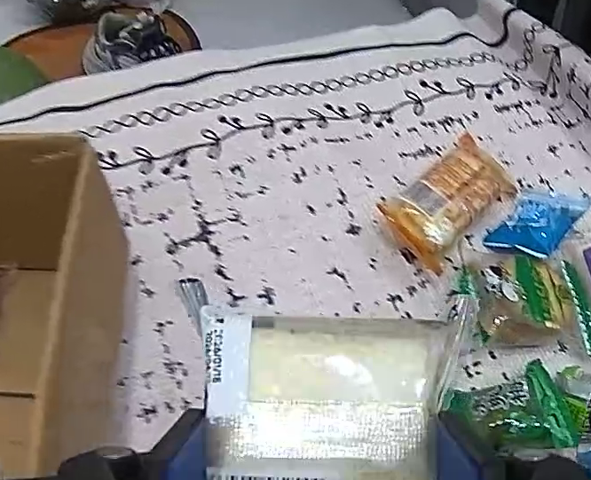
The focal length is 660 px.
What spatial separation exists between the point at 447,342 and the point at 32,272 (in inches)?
9.58

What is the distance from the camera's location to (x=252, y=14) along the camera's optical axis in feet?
4.17

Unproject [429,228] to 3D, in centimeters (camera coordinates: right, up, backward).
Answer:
(7.1, 0.6, -34.4)

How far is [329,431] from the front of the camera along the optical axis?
138 mm

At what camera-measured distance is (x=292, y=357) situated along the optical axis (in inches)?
5.65

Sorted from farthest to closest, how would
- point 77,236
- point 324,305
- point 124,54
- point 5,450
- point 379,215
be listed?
1. point 124,54
2. point 379,215
3. point 324,305
4. point 5,450
5. point 77,236

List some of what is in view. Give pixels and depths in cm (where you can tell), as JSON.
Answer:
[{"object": "white clear-wrapped cake pack", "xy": [320, 412]}, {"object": "patterned cloth", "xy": [294, 137], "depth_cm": 39.4}]

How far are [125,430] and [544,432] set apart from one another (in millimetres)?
194

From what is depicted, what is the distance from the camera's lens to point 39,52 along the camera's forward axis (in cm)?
108.7

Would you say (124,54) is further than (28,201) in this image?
Yes

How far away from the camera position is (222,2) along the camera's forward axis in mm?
1284

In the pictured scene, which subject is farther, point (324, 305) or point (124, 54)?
point (124, 54)

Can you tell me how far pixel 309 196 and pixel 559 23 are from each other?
0.936 feet

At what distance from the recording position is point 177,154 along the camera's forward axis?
38.4cm

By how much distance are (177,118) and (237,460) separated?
295 millimetres

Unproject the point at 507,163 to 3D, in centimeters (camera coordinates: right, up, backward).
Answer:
(13.8, 5.1, -41.5)

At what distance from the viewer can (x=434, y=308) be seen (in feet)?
1.13

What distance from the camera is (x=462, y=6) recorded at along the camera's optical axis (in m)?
1.22
